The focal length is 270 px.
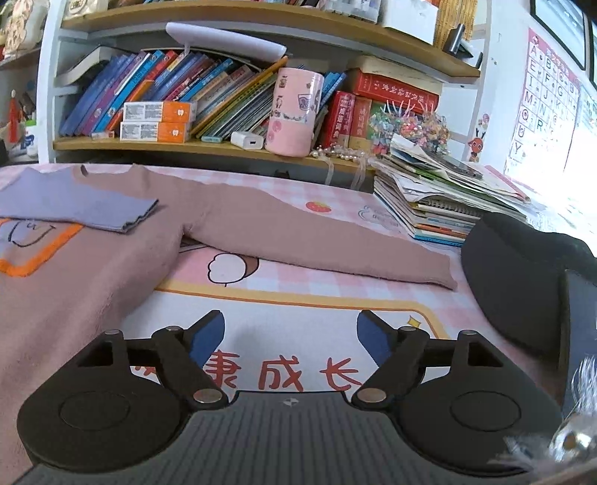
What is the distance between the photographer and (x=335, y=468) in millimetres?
36

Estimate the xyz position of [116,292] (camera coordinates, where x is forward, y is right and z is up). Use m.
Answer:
(0.164, -0.118, -0.030)

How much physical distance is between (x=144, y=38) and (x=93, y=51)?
164mm

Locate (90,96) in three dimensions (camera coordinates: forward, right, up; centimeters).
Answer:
(44.5, -45.2, 34.8)

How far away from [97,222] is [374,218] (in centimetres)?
36.7

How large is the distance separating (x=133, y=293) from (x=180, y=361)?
134 mm

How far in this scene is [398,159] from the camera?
0.42m

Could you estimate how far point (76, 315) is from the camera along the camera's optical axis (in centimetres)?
14.4

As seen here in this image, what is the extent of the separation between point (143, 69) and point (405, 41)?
1.727 feet

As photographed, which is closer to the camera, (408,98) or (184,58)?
(184,58)

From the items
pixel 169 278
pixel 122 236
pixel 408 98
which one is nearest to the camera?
pixel 169 278

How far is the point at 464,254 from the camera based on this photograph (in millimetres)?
320

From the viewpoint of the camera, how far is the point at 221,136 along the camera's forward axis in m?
0.52

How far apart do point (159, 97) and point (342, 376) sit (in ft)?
1.94

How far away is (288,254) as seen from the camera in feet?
0.88

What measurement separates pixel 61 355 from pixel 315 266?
22.1cm

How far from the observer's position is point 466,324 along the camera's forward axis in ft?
0.71

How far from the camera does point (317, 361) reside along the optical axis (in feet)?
0.55

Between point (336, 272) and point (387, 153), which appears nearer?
point (336, 272)

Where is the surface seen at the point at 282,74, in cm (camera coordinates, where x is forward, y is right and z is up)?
(42.1, -1.1, 30.7)

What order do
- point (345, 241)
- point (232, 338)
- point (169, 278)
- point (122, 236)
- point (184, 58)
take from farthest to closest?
point (184, 58)
point (345, 241)
point (122, 236)
point (169, 278)
point (232, 338)

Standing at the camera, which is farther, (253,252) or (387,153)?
(387,153)

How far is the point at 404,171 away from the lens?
38.6cm
